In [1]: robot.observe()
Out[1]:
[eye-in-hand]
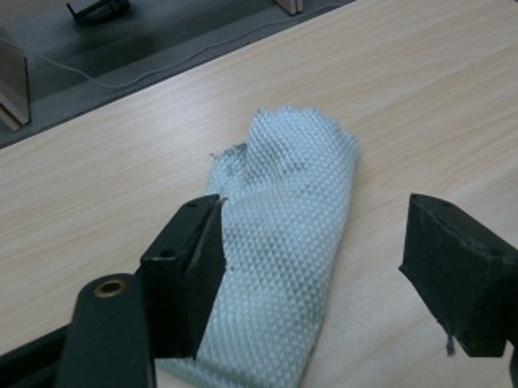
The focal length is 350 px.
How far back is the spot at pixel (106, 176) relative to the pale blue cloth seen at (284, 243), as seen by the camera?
About 7.1 centimetres.

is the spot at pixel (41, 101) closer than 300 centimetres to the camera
Yes.

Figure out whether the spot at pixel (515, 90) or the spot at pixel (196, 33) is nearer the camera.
The spot at pixel (515, 90).

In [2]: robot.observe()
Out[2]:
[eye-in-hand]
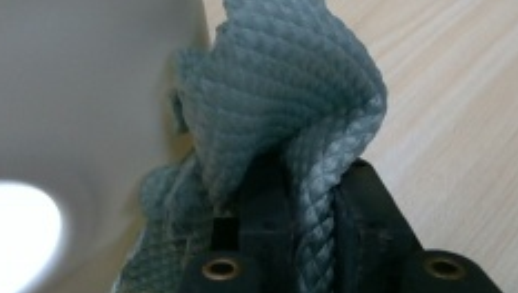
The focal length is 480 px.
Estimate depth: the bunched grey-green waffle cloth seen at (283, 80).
About 9.5 centimetres.

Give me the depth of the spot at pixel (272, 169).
About 9.8 centimetres.

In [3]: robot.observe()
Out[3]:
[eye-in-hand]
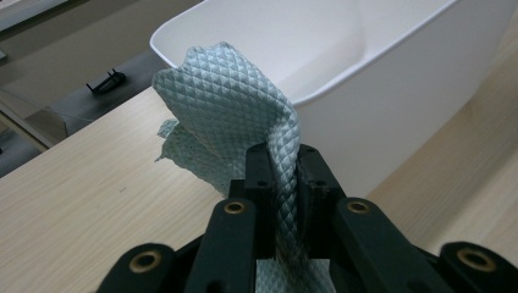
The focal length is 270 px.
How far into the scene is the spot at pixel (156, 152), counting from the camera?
About 35.3 centimetres.

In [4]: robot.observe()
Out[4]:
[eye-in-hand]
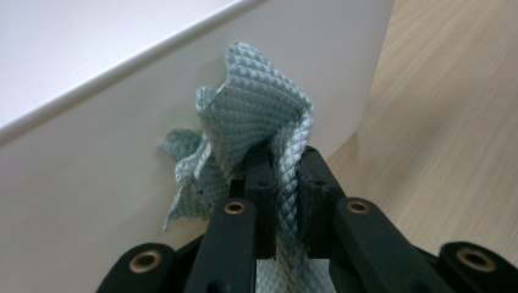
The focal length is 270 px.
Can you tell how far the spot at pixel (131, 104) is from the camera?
About 7.5 centimetres.

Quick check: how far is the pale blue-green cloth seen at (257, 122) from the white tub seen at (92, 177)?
About 5.5 centimetres.

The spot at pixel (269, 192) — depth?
About 7.7 centimetres.

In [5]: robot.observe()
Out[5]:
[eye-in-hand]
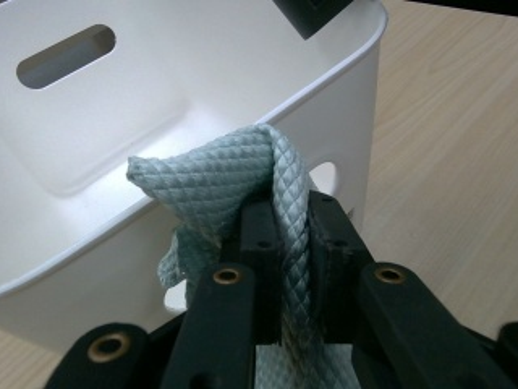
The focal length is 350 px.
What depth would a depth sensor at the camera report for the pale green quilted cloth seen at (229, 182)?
About 9.4 centimetres.

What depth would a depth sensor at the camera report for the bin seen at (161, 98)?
About 33.8 centimetres.

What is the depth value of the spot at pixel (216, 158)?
About 9.1 centimetres.

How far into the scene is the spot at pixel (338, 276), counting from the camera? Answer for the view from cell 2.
About 8.4 centimetres.

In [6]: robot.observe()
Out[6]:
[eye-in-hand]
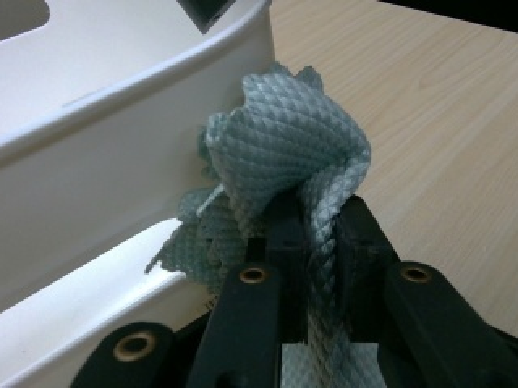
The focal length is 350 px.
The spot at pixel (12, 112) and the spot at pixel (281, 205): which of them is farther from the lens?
The spot at pixel (12, 112).

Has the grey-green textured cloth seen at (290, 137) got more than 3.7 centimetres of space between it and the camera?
Yes.

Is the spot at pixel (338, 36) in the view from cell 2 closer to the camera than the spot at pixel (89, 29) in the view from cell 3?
Yes.

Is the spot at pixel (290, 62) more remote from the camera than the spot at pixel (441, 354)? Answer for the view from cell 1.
Yes.

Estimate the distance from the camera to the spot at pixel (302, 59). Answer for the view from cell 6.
About 35.3 centimetres.

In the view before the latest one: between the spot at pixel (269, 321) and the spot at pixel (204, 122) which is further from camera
The spot at pixel (204, 122).

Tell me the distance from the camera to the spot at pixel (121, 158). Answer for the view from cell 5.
About 33.0 centimetres.

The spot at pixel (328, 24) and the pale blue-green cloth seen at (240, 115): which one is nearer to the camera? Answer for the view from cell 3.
The pale blue-green cloth seen at (240, 115).

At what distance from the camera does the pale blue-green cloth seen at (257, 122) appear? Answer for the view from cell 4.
About 9.5 centimetres.

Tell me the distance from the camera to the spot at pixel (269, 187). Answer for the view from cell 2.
About 9.0 centimetres.

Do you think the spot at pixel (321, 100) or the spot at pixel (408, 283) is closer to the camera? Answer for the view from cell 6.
The spot at pixel (408, 283).

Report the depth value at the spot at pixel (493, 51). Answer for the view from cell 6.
About 30.5 centimetres.

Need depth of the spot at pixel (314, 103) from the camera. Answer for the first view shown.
About 22.6 centimetres.

